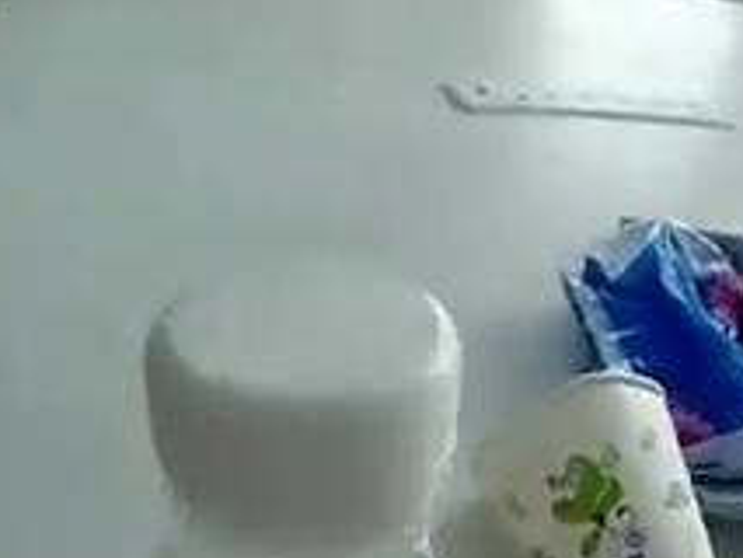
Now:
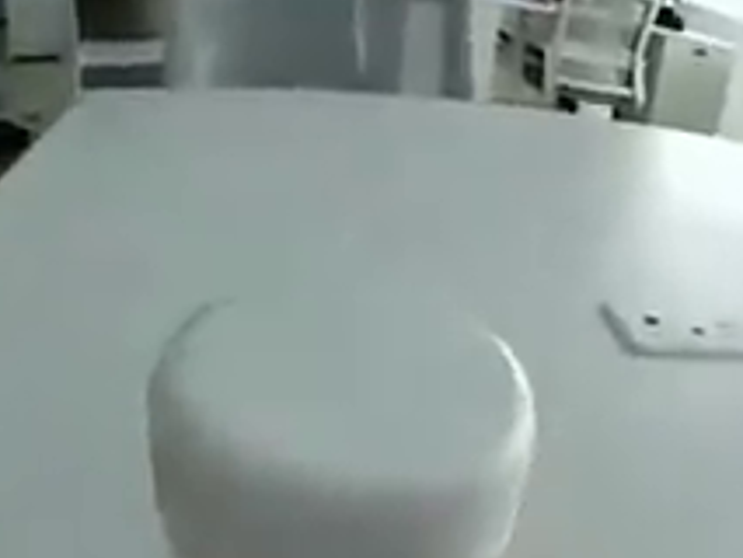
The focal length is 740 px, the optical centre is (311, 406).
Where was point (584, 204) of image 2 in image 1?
[439, 23]
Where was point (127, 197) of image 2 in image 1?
[63, 51]
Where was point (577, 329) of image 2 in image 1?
[422, 102]
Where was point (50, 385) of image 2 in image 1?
[34, 168]
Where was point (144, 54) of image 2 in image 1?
out of view
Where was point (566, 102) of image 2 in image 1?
out of view
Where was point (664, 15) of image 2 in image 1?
out of view
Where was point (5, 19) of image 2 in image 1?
out of view
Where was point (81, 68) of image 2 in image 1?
out of view
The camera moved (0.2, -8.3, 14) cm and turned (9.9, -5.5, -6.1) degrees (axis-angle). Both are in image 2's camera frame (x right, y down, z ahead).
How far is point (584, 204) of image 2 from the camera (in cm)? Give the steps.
Match in image 1: (439, 23)
Lens distortion: too large to triangulate
Depth by eye ≈ 59.6 cm
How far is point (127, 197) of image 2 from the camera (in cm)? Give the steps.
Match in image 1: (63, 51)
Lens distortion: too large to triangulate
Depth by eye ≈ 55.0 cm
